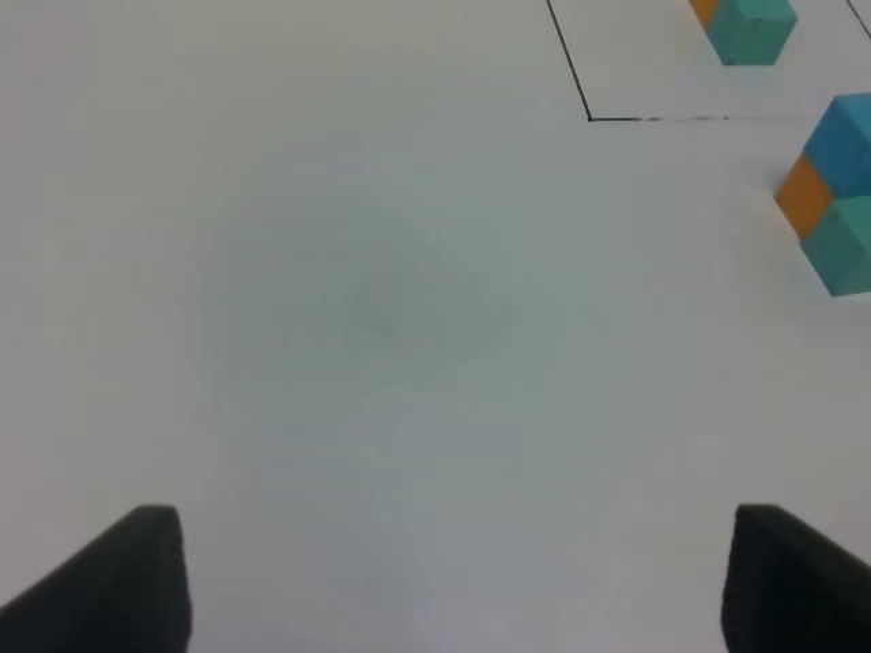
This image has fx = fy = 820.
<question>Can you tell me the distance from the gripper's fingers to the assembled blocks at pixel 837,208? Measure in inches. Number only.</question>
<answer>15.8</answer>
